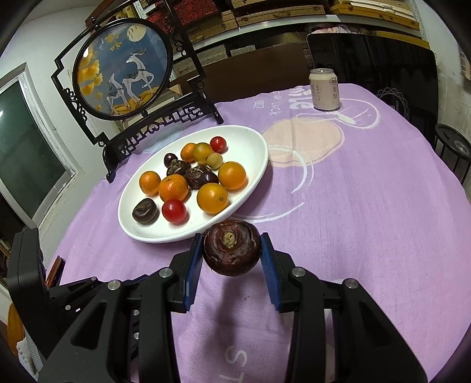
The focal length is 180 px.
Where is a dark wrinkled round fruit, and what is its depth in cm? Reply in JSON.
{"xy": [232, 252], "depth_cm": 10.6}
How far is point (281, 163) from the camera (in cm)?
25.3
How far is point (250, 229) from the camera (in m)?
0.117
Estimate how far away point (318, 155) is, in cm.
23.5
